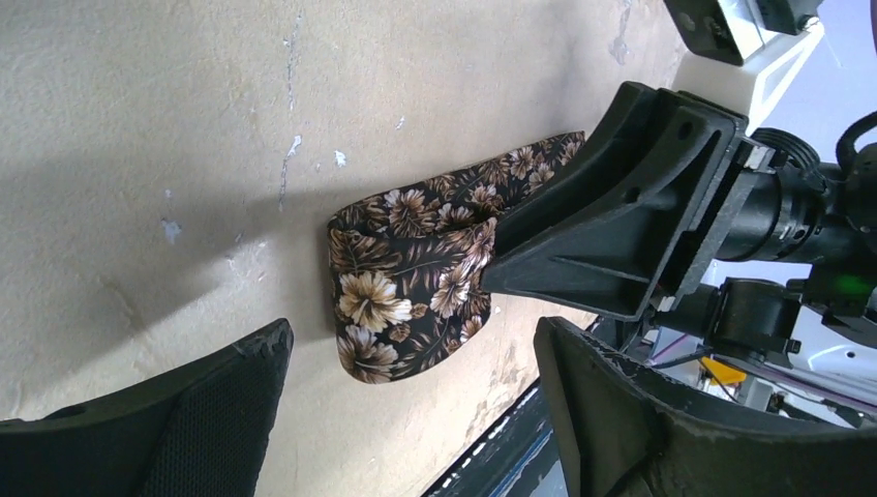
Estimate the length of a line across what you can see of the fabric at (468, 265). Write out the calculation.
Physical span ≈ 7.7 cm
Edge pixels: (439, 176), (486, 321)
Apparent span = √((486 − 439)² + (321 − 176)²) = 152 px
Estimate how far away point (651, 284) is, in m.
0.210
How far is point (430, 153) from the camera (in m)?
0.227
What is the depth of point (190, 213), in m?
0.152
